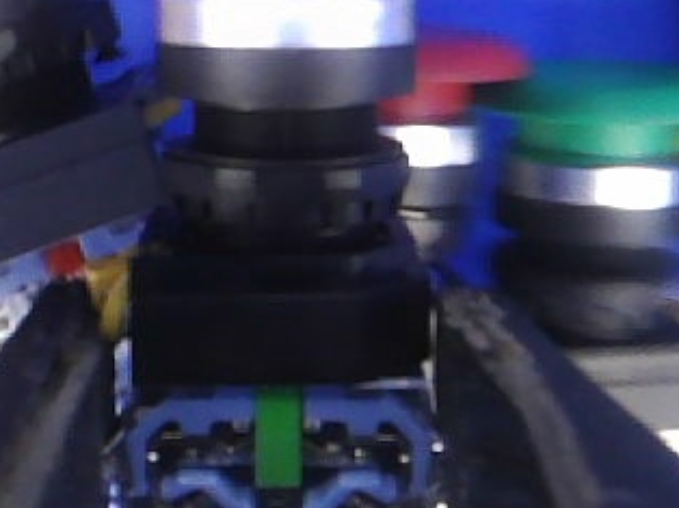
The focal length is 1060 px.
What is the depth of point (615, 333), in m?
0.152
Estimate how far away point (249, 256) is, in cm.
11.4
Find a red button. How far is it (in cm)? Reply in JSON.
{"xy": [453, 59], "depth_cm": 13.8}
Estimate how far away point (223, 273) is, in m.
0.113
